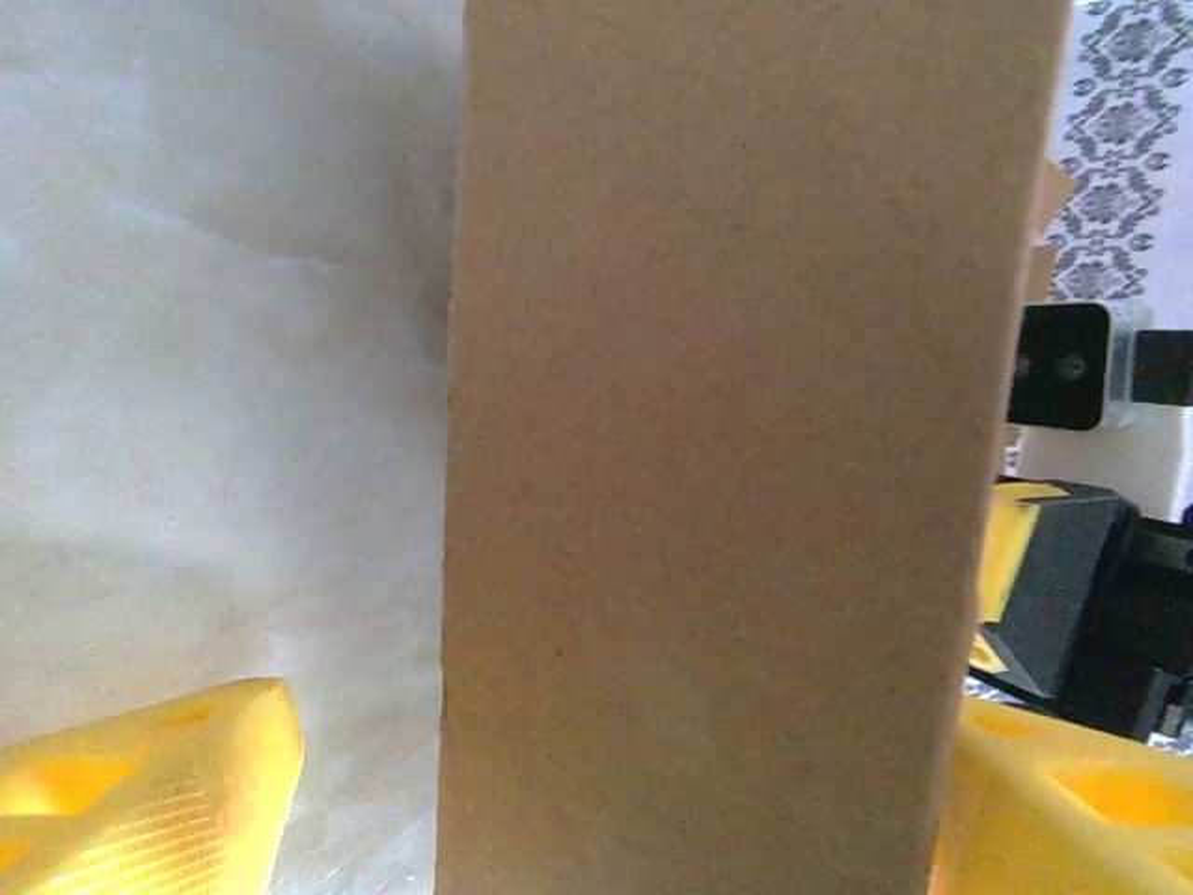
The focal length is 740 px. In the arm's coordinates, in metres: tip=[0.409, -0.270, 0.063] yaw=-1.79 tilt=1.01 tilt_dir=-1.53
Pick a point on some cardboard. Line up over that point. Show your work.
Cardboard: pixel (748, 215)
Going straight down, the gripper lands at: (356, 630)
Error right in the picture ≈ -0.012 m (measured in the arm's xy plane; from this camera angle, the point appears right of the landing spot)
Error up in the picture ≈ 0.060 m
Picture right, in the arm's axes = (cos(yaw), sin(yaw)) = (cos(-1.79), sin(-1.79)) = (-0.217, -0.976)
Picture up, in the arm's axes = (-sin(yaw), cos(yaw)) = (0.976, -0.217)
Move = error right · picture right + error up · picture up = -0.012 · (-0.217, -0.976) + 0.060 · (0.976, -0.217) = (0.061, -0.001) m
Target = tip + move = (0.409, -0.270) + (0.061, -0.001) = (0.470, -0.271) m
Length of the move = √(0.061² + (-0.001)²) = 0.061 m
Lined up before the move (within 0.02 m)? 0.061 ≥ 0.02, so no
